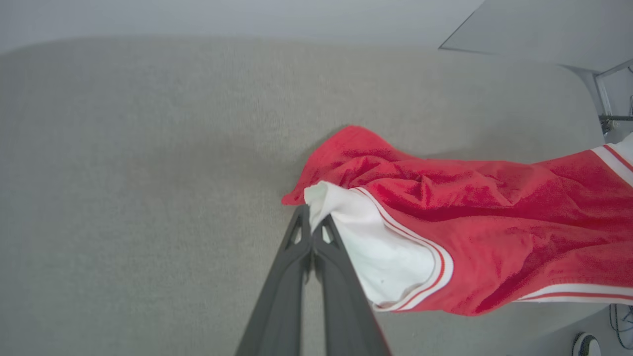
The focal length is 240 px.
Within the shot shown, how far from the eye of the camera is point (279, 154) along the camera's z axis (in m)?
0.31

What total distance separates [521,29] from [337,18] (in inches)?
22.32

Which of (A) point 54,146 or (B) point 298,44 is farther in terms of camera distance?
(B) point 298,44

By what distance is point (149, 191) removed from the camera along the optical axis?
27.3 centimetres

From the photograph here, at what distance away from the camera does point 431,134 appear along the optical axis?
370 mm

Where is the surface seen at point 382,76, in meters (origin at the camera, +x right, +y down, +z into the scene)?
(0.106, -0.147, 0.378)

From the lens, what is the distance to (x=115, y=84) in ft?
0.95

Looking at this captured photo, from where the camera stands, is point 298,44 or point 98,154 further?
point 298,44

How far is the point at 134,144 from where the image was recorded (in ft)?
0.92

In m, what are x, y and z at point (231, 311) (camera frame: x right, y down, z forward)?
(-0.094, 0.160, 0.274)

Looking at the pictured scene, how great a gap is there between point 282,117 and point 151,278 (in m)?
0.24

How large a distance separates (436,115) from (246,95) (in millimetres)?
289

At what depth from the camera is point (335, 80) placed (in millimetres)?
356

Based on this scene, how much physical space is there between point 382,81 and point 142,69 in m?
0.33

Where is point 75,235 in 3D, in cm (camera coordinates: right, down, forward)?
(-25.7, 7.0, 25.1)

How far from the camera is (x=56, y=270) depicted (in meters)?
0.24

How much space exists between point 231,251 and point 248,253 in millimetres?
20

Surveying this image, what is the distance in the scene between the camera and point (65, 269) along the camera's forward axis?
244 mm

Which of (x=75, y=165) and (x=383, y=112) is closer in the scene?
(x=75, y=165)

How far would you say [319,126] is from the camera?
331mm
